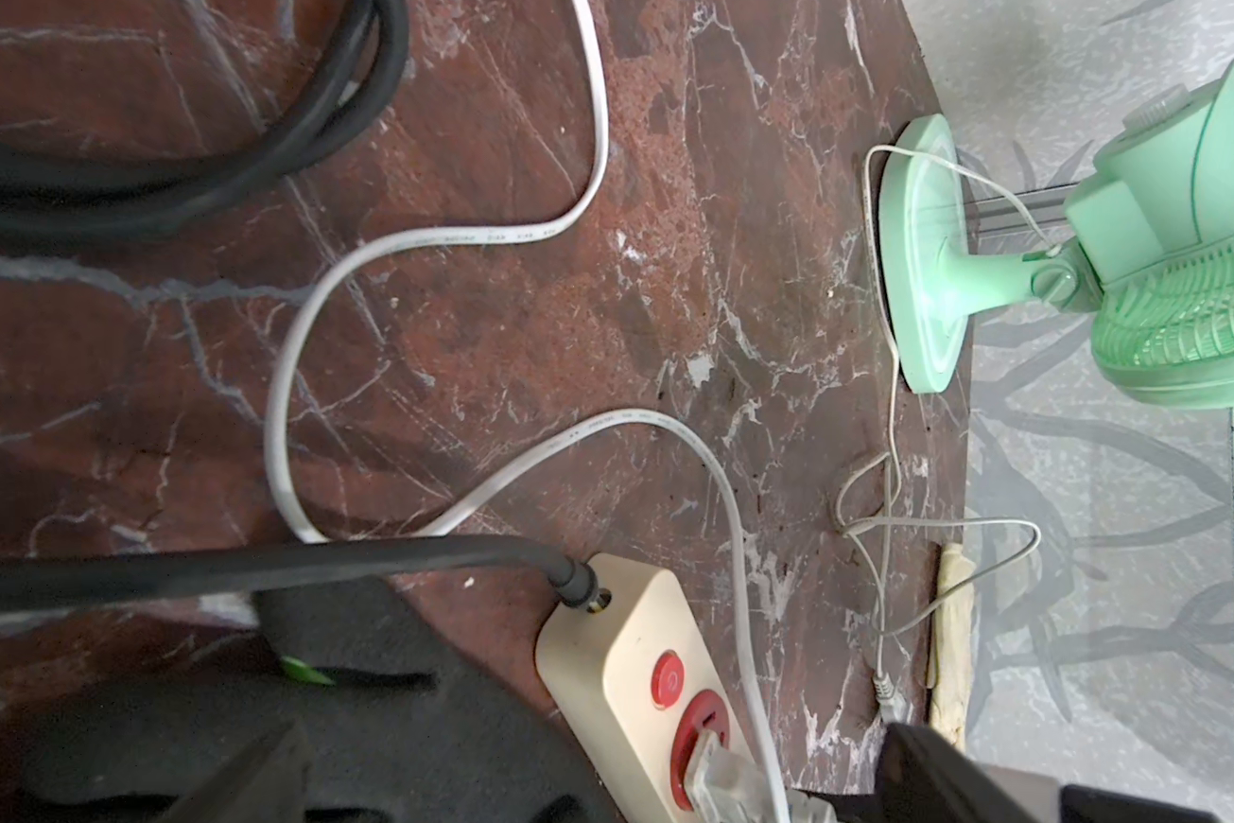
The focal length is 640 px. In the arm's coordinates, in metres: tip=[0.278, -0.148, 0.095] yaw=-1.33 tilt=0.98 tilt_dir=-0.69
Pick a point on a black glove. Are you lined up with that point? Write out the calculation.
Black glove: pixel (376, 798)
Where the gripper would land if lowered vertically: (338, 654)
Offset right in the image ≈ 0.006 m
Offset up in the image ≈ -0.029 m
Image right, in the arm's axes = (cos(yaw), sin(yaw)) = (cos(-1.33), sin(-1.33)) = (0.238, -0.971)
Image up, in the arm's axes = (-sin(yaw), cos(yaw)) = (0.971, 0.238)
Move = offset right × image right + offset up × image up = 0.006 × (0.238, -0.971) + (-0.029) × (0.971, 0.238) = (-0.027, -0.013) m
Target = tip + move = (0.278, -0.148) + (-0.027, -0.013) = (0.251, -0.161) m
Length of the move = √((-0.027)² + (-0.013)²) = 0.030 m
Lined up (within 0.02 m)? 0.030 ≥ 0.02, so no
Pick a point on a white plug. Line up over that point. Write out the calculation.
White plug: pixel (719, 786)
Where the gripper would land if lowered vertically: (338, 654)
Offset right in the image ≈ 0.119 m
Offset up in the image ≈ -0.063 m
Image right, in the arm's axes = (cos(yaw), sin(yaw)) = (cos(-1.33), sin(-1.33)) = (0.238, -0.971)
Image up, in the arm's axes = (-sin(yaw), cos(yaw)) = (0.971, 0.238)
Move = offset right × image right + offset up × image up = 0.119 × (0.238, -0.971) + (-0.063) × (0.971, 0.238) = (-0.033, -0.131) m
Target = tip + move = (0.278, -0.148) + (-0.033, -0.131) = (0.245, -0.279) m
Length of the move = √((-0.033)² + (-0.131)²) = 0.135 m
Lined up before the move (within 0.02 m)? 0.135 ≥ 0.02, so no
